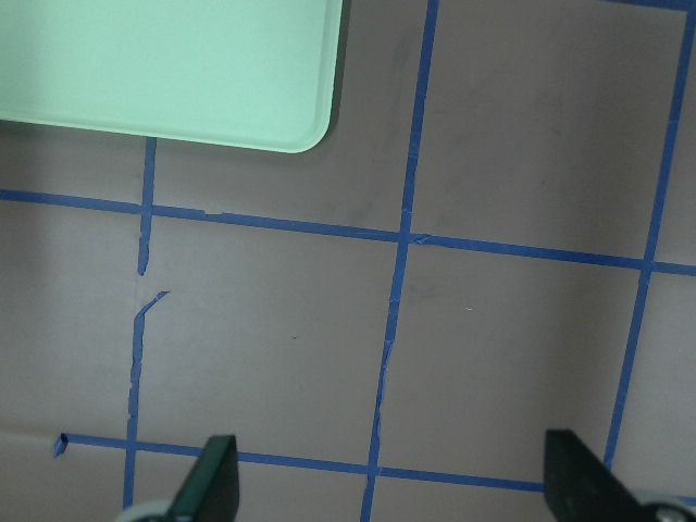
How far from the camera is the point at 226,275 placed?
482 mm

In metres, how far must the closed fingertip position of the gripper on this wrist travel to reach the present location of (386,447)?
0.37

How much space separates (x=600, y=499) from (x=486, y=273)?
1.253ft

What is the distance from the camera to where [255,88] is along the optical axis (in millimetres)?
460

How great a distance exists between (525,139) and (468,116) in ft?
0.19

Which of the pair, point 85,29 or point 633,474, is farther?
point 633,474

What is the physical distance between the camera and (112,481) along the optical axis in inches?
19.95

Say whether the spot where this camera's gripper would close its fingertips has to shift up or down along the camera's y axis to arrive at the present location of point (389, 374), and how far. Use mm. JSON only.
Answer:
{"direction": "down", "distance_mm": 52}

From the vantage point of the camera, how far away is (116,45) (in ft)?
1.49

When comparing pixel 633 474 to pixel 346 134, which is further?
pixel 633 474

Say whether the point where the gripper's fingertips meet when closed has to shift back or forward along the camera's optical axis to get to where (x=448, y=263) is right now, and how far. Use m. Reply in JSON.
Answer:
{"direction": "forward", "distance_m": 0.323}

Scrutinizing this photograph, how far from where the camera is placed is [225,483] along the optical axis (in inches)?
5.23

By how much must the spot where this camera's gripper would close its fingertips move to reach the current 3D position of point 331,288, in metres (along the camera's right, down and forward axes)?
(-0.030, -0.033, 0.325)

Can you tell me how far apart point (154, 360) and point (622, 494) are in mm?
457

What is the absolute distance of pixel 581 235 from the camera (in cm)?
48.1

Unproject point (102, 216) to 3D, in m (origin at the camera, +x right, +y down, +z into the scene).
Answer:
(-0.232, -0.043, 0.474)

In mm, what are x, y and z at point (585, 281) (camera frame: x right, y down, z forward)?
(228, 18, 486)

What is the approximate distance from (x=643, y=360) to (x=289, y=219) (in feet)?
1.22

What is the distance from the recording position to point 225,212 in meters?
0.47

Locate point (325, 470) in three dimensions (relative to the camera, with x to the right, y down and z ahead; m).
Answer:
(-0.024, 0.209, 0.508)

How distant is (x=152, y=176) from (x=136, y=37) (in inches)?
4.88

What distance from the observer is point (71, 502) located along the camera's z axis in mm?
509

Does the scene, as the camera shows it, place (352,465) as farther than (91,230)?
Yes

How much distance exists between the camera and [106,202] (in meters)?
0.47

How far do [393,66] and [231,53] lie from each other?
14.7 centimetres
